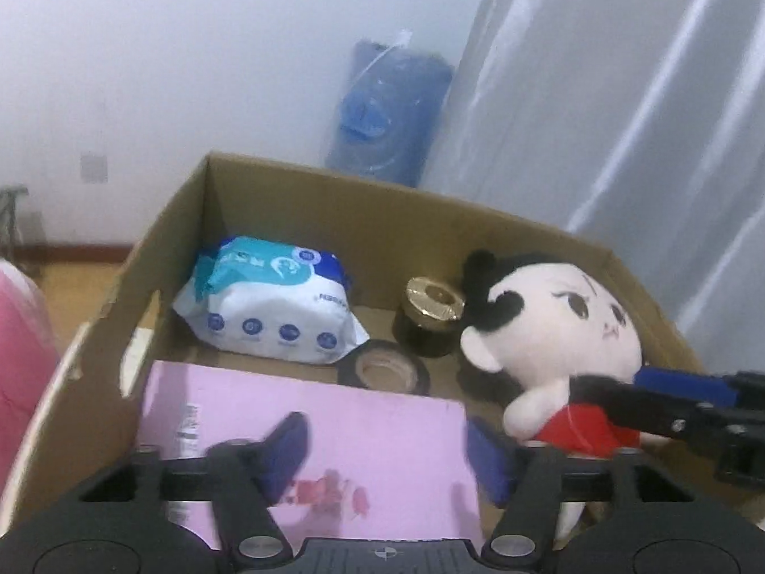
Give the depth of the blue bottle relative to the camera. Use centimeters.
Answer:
~83 centimeters
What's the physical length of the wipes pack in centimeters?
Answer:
~12 centimeters
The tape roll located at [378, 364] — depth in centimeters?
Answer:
~31 centimeters
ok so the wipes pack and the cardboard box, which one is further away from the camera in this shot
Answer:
the cardboard box
